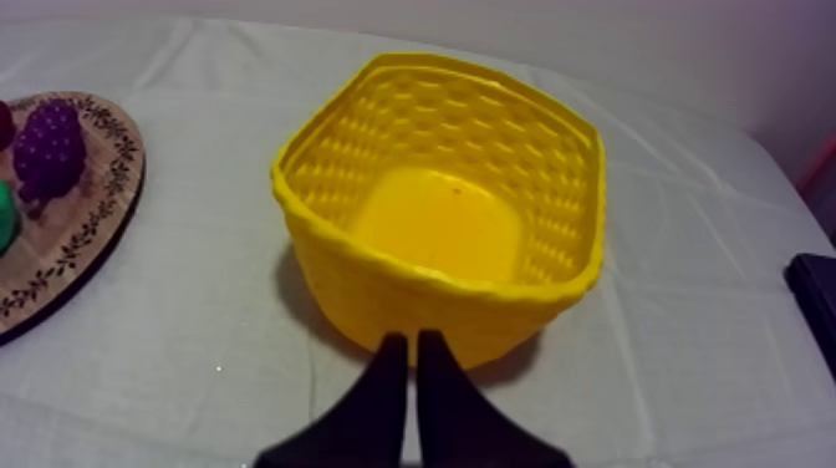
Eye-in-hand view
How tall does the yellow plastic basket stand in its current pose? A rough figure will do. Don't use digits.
Eleven centimetres.
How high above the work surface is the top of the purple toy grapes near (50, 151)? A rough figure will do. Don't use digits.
Five centimetres.
